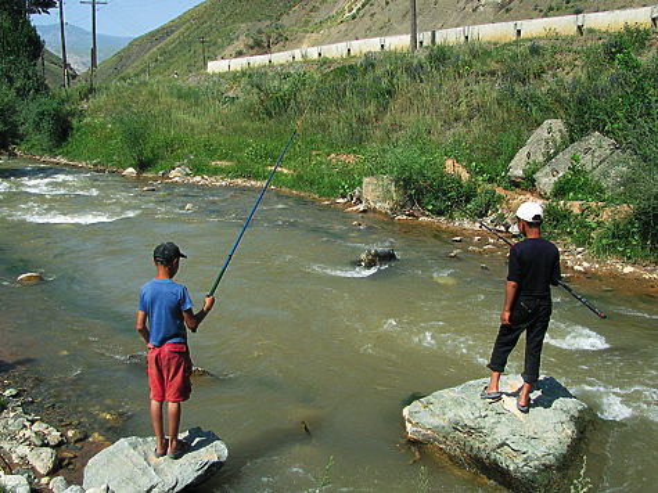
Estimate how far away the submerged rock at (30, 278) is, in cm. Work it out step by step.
Edge pixels: (16, 279), (43, 278)
True size ≈ 41.4 cm
Size in pixels = √((43 - 16)² + (279 - 278)²) = 27 px
Focal length ≈ 510 px
Distance from the camera = focal length · true size / size in pixels = 510 · 41.4 / 27 = 782.0 cm
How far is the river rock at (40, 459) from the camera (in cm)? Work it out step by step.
Edge pixels: (27, 460), (57, 460)
True size ≈ 21.5 cm
Size in pixels = 57 - 27 = 30 px
Distance from the camera = focal length · true size / size in pixels = 510 · 21.5 / 30 = 365.5 cm
